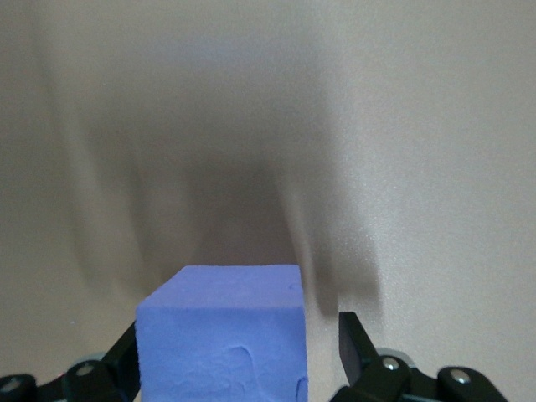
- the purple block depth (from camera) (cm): 11
